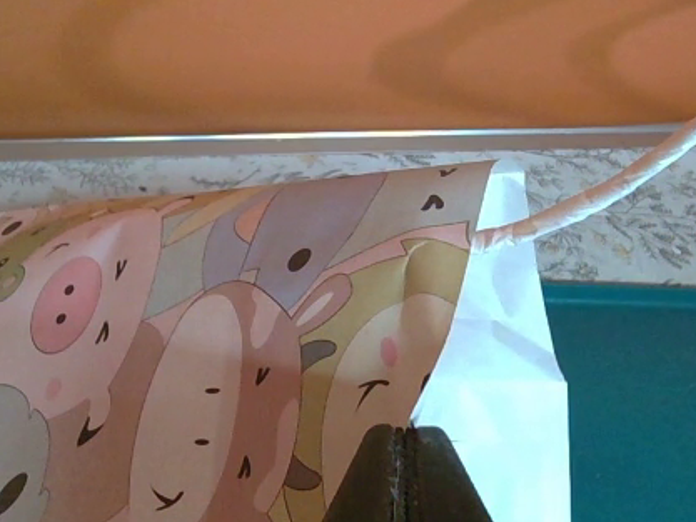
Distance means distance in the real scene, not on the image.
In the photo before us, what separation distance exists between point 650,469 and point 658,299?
0.13 m

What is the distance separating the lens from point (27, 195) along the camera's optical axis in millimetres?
427

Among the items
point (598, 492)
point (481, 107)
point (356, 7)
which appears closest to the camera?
point (598, 492)

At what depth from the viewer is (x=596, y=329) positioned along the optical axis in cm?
41.3

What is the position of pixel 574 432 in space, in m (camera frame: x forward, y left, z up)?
(0.364, -0.128, -0.097)

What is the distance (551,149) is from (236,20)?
0.27 metres

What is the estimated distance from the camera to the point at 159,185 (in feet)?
1.47

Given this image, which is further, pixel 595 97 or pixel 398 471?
pixel 595 97

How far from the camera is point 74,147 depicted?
0.47 metres

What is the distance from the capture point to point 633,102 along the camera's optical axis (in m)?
0.57

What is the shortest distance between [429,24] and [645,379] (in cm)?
29.0

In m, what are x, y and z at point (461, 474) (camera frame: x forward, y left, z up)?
(0.076, -0.013, -0.025)

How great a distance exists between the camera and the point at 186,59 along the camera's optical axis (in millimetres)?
461

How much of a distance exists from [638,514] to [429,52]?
346 millimetres

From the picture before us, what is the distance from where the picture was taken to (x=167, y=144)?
482 mm

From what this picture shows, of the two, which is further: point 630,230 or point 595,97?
point 595,97

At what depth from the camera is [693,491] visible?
1.148 feet

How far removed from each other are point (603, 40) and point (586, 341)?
0.26 metres

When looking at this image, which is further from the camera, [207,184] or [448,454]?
[207,184]

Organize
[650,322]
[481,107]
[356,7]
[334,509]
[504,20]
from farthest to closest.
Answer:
[481,107] → [504,20] → [356,7] → [650,322] → [334,509]

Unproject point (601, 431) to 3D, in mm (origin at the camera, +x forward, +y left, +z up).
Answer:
(367, -145, -97)

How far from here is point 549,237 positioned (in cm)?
46.6

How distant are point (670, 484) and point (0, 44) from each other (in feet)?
1.60
